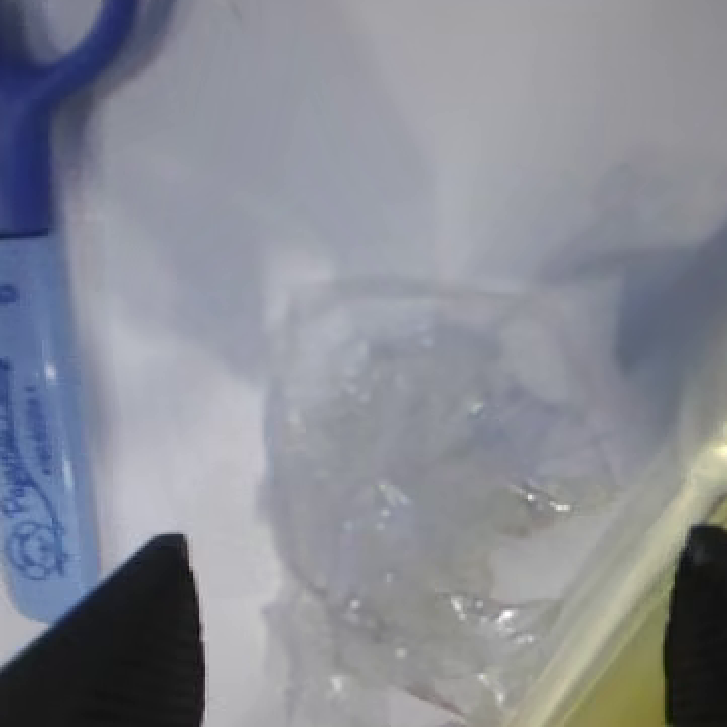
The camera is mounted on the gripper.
> How much further along its pointing direction must the tool tip go to reach the level of the plastic sheet seen at (417, 490)? Report lengths in centimetres. A rough figure will do. Format: JSON
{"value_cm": 5}
